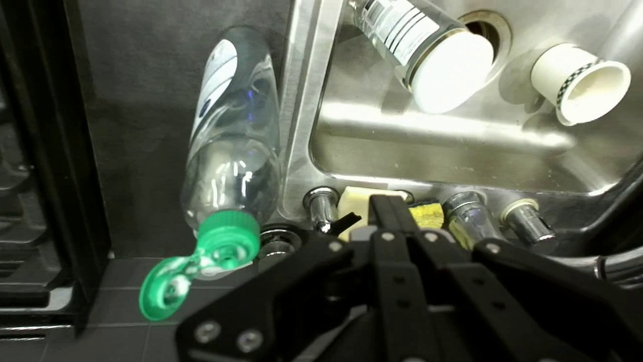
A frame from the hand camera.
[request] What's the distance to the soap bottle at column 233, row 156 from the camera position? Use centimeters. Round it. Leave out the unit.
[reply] 20
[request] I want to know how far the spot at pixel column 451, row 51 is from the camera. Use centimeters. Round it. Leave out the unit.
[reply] 28
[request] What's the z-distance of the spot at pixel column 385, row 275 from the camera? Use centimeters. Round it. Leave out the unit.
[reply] 10
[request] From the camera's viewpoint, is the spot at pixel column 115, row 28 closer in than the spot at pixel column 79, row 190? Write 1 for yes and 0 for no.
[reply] 1
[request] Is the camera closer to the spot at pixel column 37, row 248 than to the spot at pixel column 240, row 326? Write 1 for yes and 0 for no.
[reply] 0
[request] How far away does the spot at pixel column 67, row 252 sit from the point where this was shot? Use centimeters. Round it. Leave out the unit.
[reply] 36
